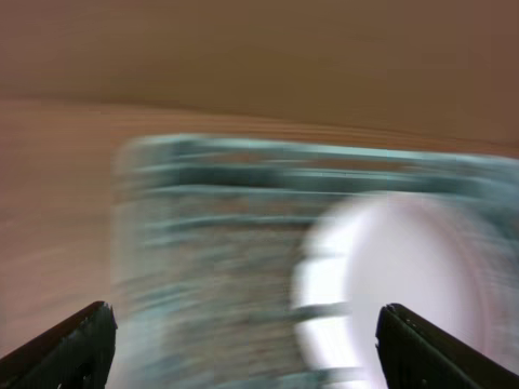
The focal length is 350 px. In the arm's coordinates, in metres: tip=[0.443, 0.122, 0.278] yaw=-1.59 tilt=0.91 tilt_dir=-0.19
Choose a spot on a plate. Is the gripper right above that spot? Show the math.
Plate: at (411, 282)
Spot straight below the gripper: (183, 355)
Gap right in the image ≈ 0.259 m
Gap up in the image ≈ 0.082 m
Image right, in the arm's axes = (cos(yaw), sin(yaw)) = (cos(-1.59), sin(-1.59)) = (-0.019, -1.000)
Image up, in the arm's axes = (-sin(yaw), cos(yaw)) = (1.000, -0.019)
Move = gap right × image right + gap up × image up = 0.259 × (-0.019, -1.000) + 0.082 × (1.000, -0.019) = (0.077, -0.261) m
New position = tip + move = (0.443, 0.122) + (0.077, -0.261) = (0.520, -0.139) m
Length of the move = √(0.077² + (-0.261)²) = 0.272 m
Lined up (within 0.02 m)? 0.272 ≥ 0.02, so no
